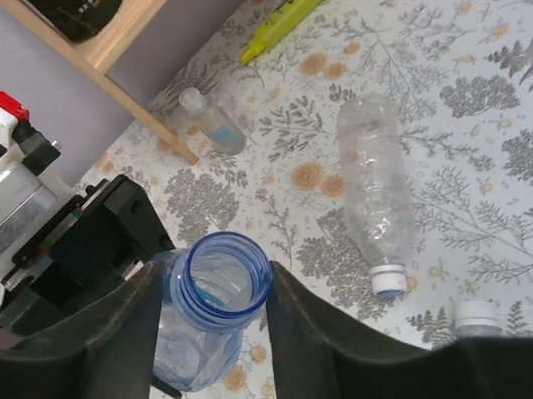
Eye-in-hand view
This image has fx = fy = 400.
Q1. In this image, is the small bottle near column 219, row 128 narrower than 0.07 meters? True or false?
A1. true

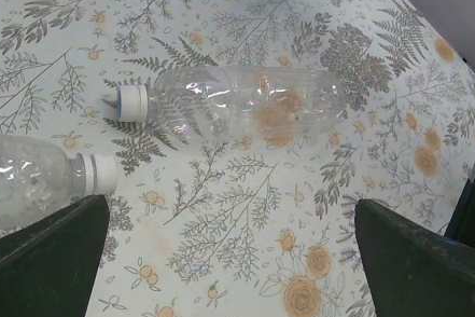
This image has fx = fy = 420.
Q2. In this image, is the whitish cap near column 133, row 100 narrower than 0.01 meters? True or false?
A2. false

